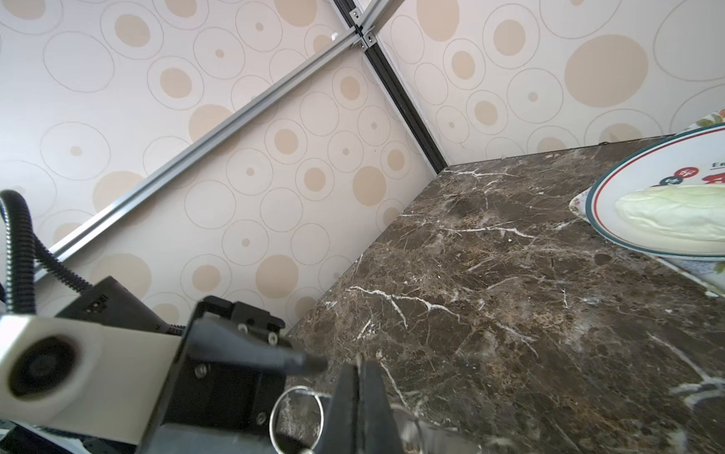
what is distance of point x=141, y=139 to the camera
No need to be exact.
About 583 millimetres.
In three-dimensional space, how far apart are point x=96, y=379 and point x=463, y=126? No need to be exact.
About 756 millimetres.
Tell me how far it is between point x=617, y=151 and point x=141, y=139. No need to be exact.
About 870 millimetres.
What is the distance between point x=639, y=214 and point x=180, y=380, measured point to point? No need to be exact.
About 407 millimetres.
